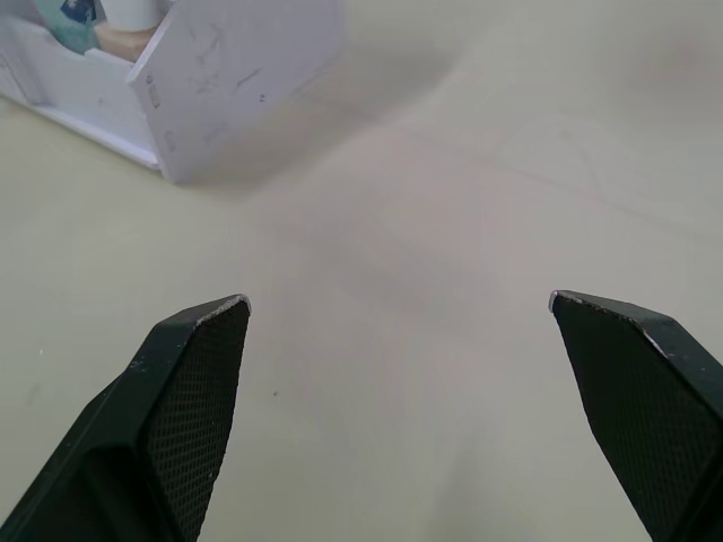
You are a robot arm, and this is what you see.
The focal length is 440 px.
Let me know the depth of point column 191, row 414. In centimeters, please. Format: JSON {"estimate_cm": 6.8}
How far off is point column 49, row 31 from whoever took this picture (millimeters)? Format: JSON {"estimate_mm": 237}
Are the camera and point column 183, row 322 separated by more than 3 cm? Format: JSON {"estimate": true}
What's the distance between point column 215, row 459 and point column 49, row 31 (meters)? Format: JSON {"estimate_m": 0.270}
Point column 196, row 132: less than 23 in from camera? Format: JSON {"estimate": true}
